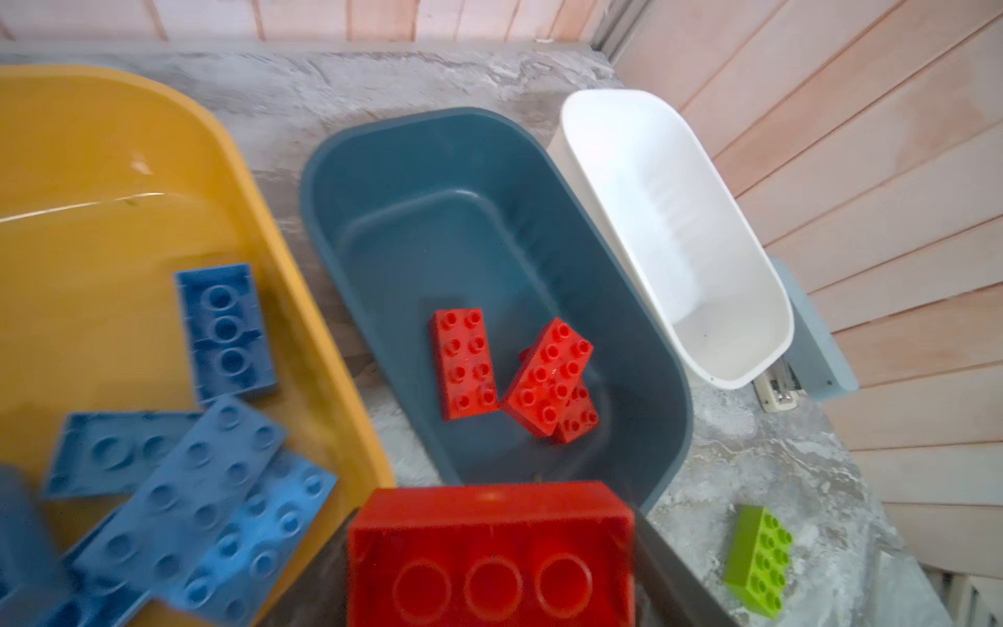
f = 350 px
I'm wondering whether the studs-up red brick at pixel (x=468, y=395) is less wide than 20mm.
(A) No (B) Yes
(A) No
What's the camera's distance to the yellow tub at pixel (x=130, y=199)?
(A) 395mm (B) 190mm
(B) 190mm
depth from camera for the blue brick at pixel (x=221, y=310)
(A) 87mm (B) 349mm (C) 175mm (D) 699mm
(C) 175mm
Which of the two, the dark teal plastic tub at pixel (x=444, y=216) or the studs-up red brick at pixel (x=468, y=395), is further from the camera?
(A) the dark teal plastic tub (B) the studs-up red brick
(A) the dark teal plastic tub
